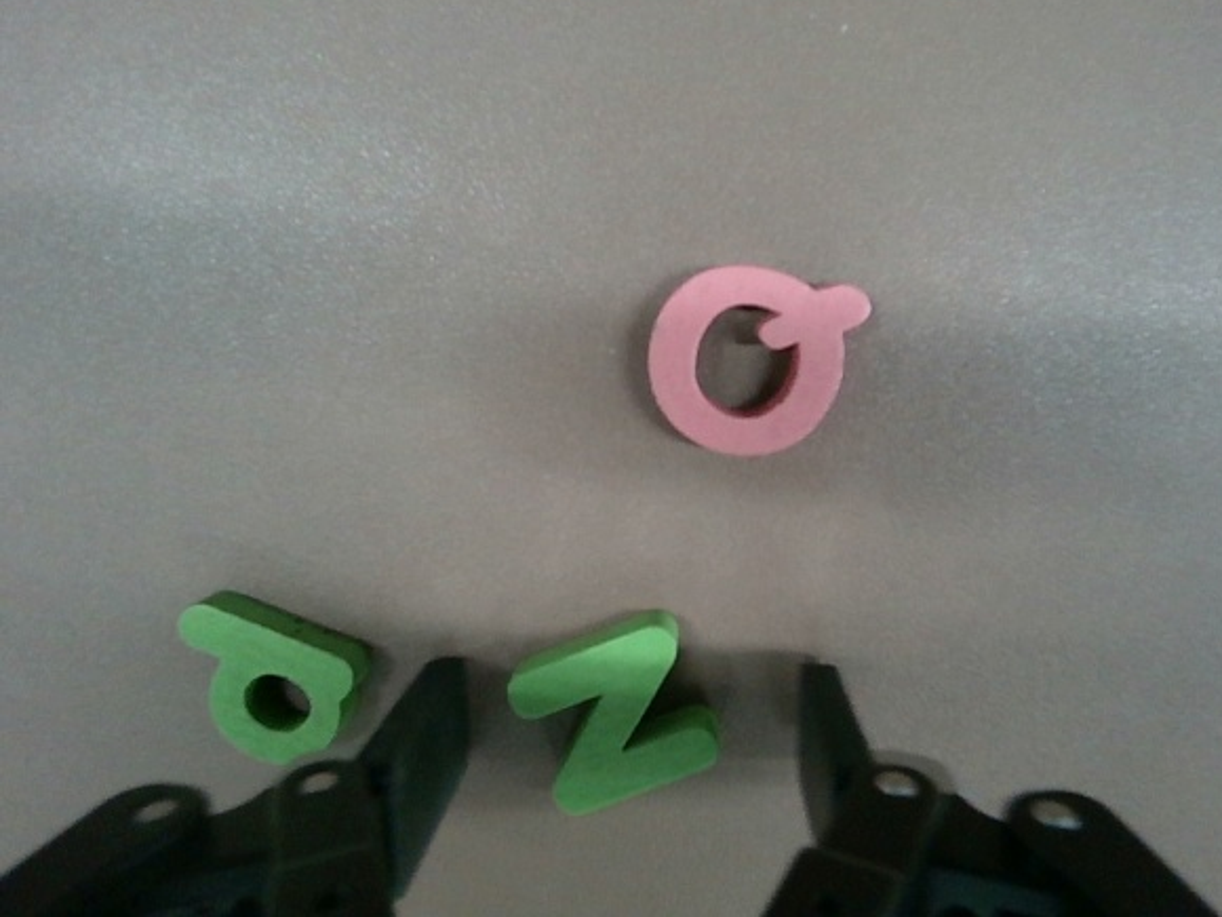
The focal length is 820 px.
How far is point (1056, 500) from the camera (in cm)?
15.1
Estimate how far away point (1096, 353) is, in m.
0.147
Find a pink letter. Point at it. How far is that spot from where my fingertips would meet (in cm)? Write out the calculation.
Where the fingertips would meet: at (629, 728), depth ≈ 16.4 cm
Pink letter: at (807, 321), depth ≈ 13.7 cm
Forward = object depth - fingertip depth = 13.7 - 16.4 = -2.7 cm
Right of the fingertips ≈ 3.2 cm
Down from the fingertips ≈ -7.9 cm
Distance = √(forward² + right² + down²) = √((-2.7)² + 3.2² + (-7.9)²) = 8.9 cm
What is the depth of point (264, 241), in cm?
14.1
